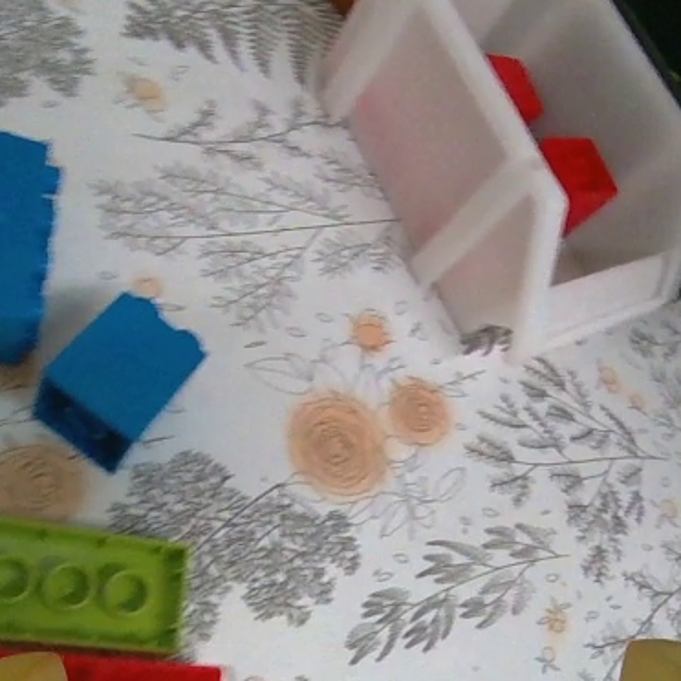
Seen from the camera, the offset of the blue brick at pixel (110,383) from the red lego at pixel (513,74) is 15.3 cm to the left, 16.1 cm down and 14.8 cm back.
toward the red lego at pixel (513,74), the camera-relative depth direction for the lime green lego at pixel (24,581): farther
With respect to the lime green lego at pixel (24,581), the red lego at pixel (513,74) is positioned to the right in the frame.
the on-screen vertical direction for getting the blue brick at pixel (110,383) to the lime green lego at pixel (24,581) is down
